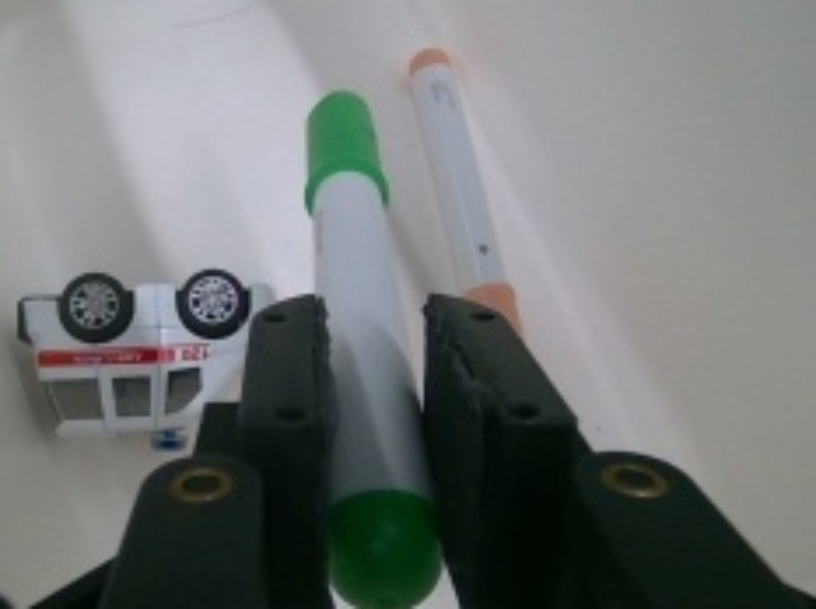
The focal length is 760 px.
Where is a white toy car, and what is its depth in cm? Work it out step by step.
Pixel: (138, 348)
Endpoints: (144, 286), (148, 433)
Size in pixels = √((148 − 144)² + (433 − 286)²) = 147 px
Actual size ≈ 3.9 cm
Depth = focal length × actual size / size in pixels = 760 × 3.9 / 147 = 20.2 cm
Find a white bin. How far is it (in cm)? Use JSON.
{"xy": [19, 68], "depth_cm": 25.0}
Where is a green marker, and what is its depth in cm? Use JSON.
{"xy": [386, 547], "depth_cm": 8.4}
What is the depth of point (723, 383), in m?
0.201
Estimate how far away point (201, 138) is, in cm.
24.7
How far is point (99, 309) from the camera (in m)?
0.188
